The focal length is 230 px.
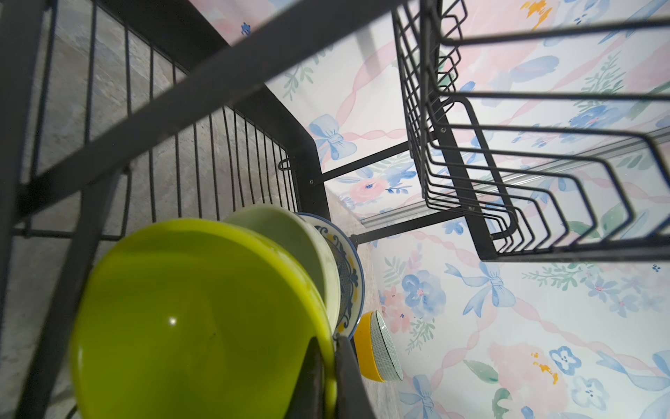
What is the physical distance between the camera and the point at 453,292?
2.452 feet

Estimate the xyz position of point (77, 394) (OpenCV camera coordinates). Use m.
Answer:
(-0.094, 0.063, 0.087)

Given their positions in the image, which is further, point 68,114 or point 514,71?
point 514,71

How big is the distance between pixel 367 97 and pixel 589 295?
775 mm

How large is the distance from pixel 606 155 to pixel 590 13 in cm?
55.5

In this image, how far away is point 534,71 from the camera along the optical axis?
40.7 cm

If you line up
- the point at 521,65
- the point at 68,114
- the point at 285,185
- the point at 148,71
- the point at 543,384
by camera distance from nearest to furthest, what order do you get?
1. the point at 68,114
2. the point at 148,71
3. the point at 285,185
4. the point at 521,65
5. the point at 543,384

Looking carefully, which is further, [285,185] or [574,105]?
[574,105]

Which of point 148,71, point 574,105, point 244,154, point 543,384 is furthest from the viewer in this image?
point 543,384

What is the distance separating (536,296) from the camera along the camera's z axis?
664 millimetres

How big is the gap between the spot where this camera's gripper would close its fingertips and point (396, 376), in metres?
0.369

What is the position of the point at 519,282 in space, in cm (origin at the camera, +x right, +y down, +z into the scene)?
(55.9, 19.2, 68.8)

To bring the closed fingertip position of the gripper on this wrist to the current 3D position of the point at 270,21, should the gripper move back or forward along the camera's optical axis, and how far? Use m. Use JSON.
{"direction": "back", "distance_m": 0.038}

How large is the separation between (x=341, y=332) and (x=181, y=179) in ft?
0.565

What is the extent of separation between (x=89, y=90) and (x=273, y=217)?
13.5cm

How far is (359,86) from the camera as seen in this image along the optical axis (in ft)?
1.171

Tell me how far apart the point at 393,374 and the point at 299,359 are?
345mm

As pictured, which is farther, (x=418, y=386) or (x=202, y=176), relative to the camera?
(x=418, y=386)

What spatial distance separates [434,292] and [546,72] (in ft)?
1.954

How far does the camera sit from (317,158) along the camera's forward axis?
1.089 ft

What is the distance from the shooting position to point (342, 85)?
0.350 metres

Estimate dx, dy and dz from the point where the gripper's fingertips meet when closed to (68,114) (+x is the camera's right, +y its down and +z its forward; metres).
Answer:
(-0.151, -0.104, 0.040)

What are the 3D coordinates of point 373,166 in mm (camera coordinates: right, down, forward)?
(106, -107, 575)

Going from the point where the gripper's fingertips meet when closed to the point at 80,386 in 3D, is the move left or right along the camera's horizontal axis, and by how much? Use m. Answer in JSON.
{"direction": "left", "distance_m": 0.093}

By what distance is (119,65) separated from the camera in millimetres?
167

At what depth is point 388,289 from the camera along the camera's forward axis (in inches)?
32.38

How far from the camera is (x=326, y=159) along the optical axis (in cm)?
50.6
